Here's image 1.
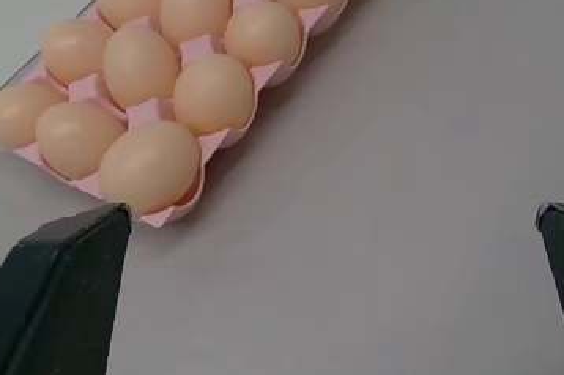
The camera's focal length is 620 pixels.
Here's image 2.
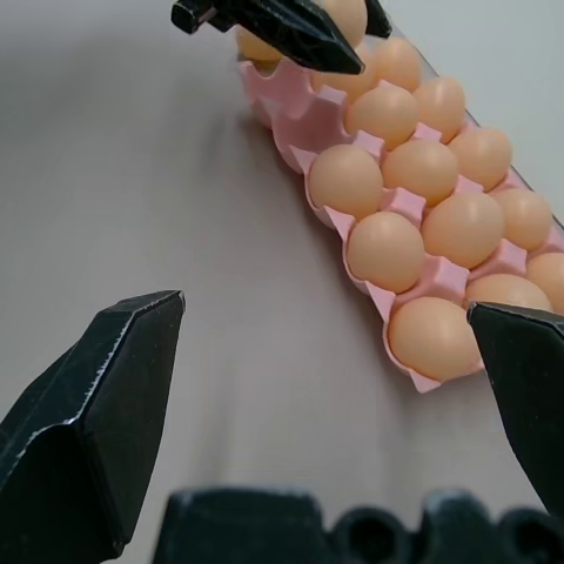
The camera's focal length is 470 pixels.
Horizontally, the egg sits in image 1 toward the left.
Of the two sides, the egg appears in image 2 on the right.
